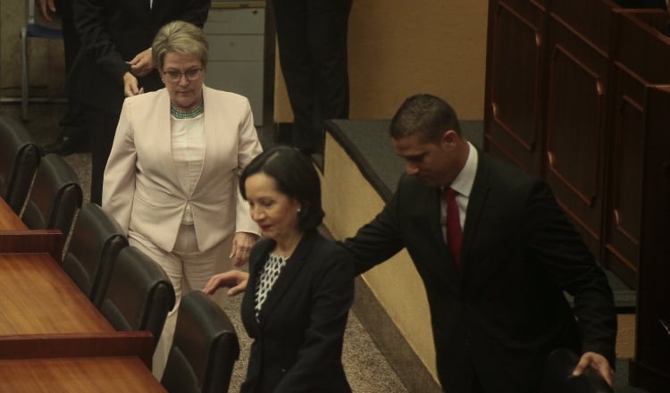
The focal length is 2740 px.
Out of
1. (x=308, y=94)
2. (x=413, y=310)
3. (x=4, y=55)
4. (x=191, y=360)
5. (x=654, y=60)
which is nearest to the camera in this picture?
(x=191, y=360)

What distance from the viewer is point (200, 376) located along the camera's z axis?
253 inches

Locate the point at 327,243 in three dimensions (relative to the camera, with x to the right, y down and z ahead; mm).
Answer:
(-17, 107, 6266)

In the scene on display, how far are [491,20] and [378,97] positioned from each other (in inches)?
162

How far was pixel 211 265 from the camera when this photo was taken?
877 centimetres

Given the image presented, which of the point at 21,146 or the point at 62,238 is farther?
the point at 21,146

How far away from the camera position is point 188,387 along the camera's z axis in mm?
6590

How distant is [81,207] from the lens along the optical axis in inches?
352

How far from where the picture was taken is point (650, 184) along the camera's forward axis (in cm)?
770

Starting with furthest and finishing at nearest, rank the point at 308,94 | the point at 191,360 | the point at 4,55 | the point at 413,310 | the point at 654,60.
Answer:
the point at 4,55
the point at 308,94
the point at 413,310
the point at 654,60
the point at 191,360

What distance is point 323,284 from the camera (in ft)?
20.2

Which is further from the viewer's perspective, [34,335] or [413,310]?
[413,310]

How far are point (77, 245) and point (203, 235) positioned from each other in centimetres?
40

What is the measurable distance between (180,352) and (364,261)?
511mm

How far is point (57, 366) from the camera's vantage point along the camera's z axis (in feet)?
21.7

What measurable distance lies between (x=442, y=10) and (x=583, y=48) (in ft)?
19.2

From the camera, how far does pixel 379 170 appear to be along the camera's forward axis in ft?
37.5

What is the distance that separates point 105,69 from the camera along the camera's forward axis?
10.3 meters

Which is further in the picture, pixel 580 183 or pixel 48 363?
pixel 580 183

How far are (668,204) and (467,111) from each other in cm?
811

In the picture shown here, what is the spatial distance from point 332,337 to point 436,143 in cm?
51

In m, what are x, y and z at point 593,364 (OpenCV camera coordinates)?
(0.56, 0.36, 5.91)

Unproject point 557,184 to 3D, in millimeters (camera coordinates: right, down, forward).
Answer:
(822, -44, 10125)
